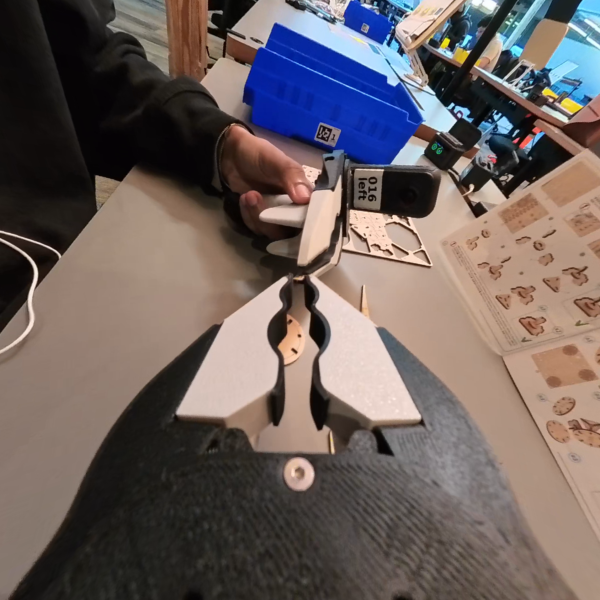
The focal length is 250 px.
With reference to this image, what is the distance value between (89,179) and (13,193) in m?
0.062

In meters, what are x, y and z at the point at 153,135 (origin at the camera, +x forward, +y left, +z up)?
(0.263, 0.152, 0.172)

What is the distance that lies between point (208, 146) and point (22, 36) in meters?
0.132

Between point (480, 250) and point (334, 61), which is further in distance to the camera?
point (334, 61)

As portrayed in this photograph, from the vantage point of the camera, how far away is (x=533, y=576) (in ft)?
0.132

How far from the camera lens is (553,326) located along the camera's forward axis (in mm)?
272

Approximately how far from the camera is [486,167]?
0.571m

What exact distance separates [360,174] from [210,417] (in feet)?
0.853

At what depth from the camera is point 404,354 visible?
0.083 meters

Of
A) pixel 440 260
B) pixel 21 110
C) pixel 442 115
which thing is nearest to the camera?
pixel 21 110

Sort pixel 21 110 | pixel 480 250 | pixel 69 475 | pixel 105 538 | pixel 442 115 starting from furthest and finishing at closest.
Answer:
pixel 442 115, pixel 480 250, pixel 21 110, pixel 69 475, pixel 105 538

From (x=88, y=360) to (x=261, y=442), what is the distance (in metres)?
0.130

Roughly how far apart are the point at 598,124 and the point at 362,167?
2302 mm

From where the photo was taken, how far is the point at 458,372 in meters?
0.270

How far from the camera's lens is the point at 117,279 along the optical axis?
0.685 ft

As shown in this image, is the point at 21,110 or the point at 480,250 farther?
the point at 480,250

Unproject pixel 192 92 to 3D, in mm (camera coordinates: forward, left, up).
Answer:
(261, 110, 215)

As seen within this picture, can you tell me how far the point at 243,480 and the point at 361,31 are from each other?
2.236 m

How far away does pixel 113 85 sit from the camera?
0.821ft

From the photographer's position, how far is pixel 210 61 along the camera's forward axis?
188.3 centimetres

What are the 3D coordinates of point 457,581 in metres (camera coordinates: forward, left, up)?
(0.038, -0.024, -0.042)

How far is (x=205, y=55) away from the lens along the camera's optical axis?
4.982ft

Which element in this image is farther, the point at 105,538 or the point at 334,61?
the point at 334,61
